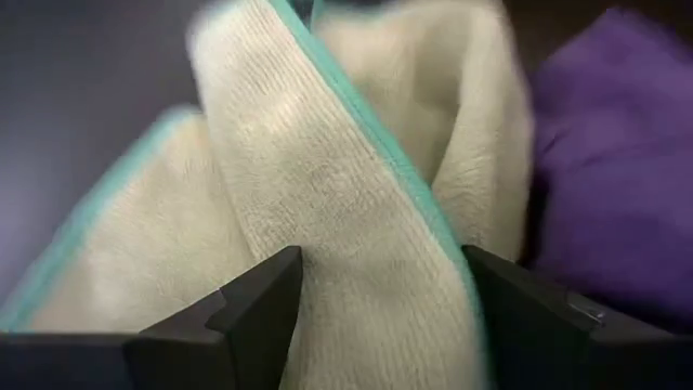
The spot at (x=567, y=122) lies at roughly 4.8 inches from the camera.
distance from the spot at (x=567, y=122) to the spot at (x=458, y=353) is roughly 3.5 inches
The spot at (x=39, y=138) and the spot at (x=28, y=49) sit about 2.6 inches from each other.
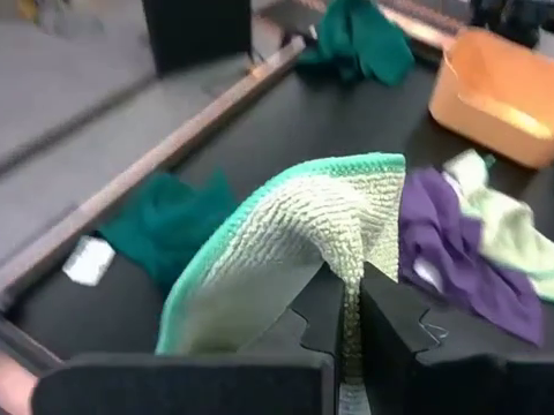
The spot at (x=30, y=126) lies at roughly 69.4 inches from the camera.
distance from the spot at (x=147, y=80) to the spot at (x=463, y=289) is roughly 77.2 inches
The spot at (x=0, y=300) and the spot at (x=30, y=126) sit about 63.1 inches from each other.
